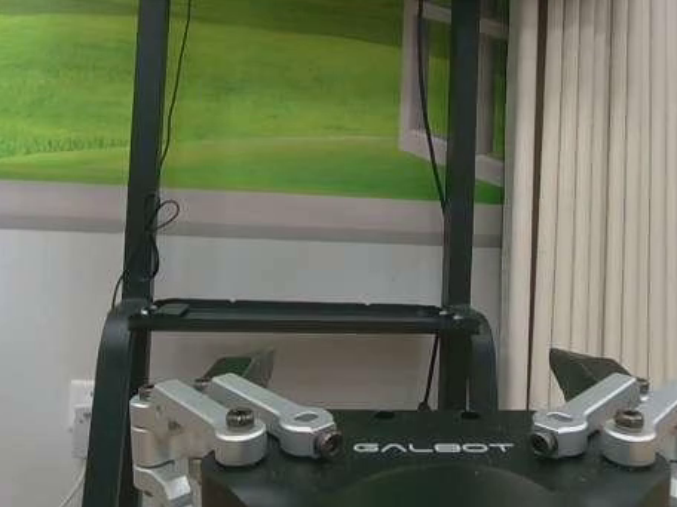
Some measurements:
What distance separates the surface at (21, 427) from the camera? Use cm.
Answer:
about 103.4 cm
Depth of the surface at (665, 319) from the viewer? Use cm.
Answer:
about 98.4 cm
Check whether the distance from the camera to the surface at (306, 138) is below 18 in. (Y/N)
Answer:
N
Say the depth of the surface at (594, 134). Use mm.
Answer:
about 971 mm
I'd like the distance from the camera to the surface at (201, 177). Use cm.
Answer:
about 104.9 cm
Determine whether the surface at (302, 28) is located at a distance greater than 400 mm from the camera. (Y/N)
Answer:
Y
